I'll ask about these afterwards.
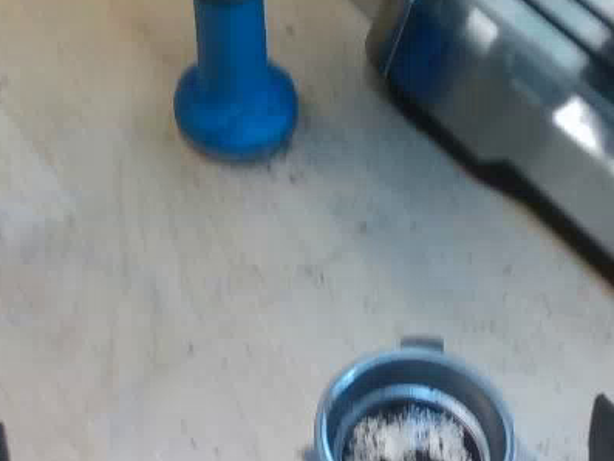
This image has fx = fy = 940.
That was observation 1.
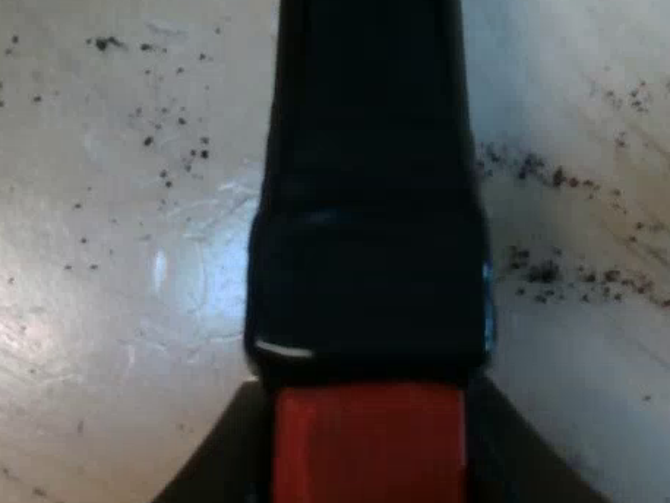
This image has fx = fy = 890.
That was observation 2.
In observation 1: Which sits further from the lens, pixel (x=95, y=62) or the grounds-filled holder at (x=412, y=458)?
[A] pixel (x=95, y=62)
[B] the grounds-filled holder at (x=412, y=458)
A
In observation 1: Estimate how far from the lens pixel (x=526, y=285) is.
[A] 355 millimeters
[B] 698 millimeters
A
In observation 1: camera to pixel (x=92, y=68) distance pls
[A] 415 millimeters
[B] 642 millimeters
A
